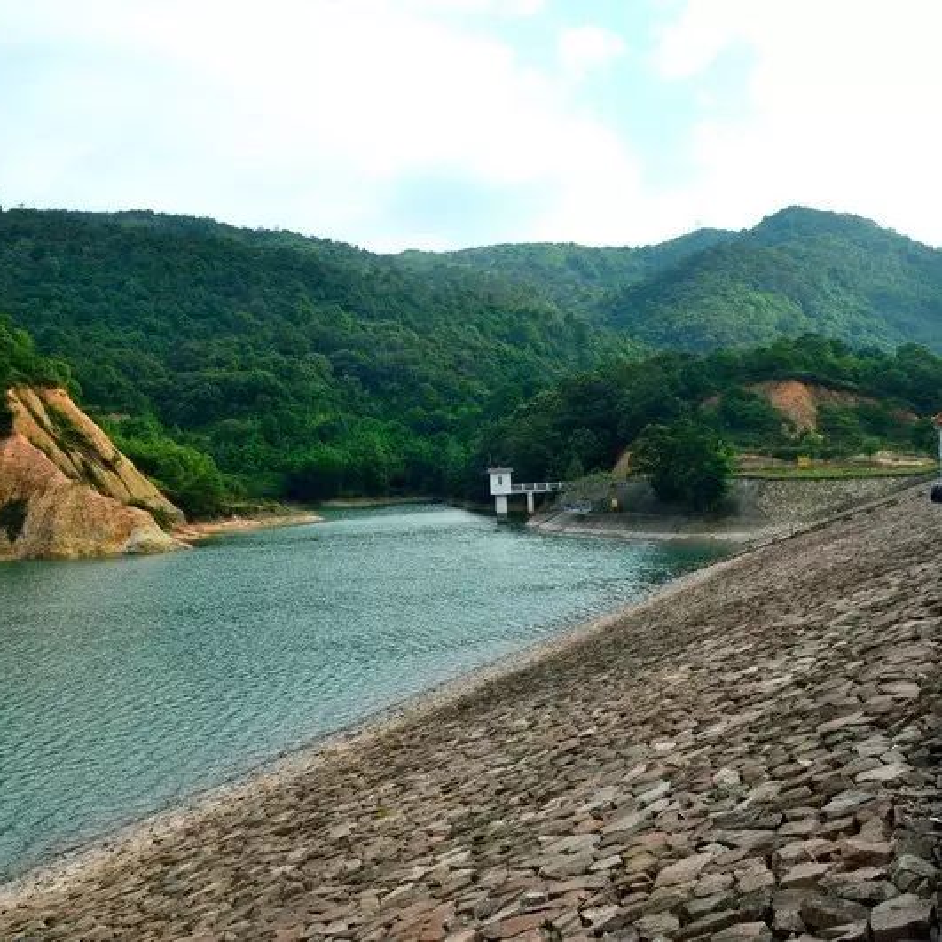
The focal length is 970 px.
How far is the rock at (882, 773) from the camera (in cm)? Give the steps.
Edges: (855, 779), (909, 767)
Real size ≈ 34.5 cm
Size in the image = √((909 - 855)² + (779 - 767)²) = 55 px
Depth = focal length · real size / size in the image = 970 · 34.5 / 55 = 608.5 cm
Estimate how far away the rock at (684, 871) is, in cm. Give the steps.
Edges: (655, 883), (712, 858)
Real size ≈ 36.6 cm
Size in the image = √((712 - 655)² + (883 - 858)²) = 62 px
Depth = focal length · real size / size in the image = 970 · 36.6 / 62 = 572.6 cm
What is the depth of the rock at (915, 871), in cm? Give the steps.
Edges: (890, 873), (940, 873)
Real size ≈ 24.1 cm
Size in the image = 940 - 890 = 50 px
Depth = focal length · real size / size in the image = 970 · 24.1 / 50 = 467.5 cm
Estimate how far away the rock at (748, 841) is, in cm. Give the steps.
Edges: (715, 839), (772, 840)
Real size ≈ 33.7 cm
Size in the image = √((772 - 715)² + (840 - 839)²) = 57 px
Depth = focal length · real size / size in the image = 970 · 33.7 / 57 = 573.5 cm
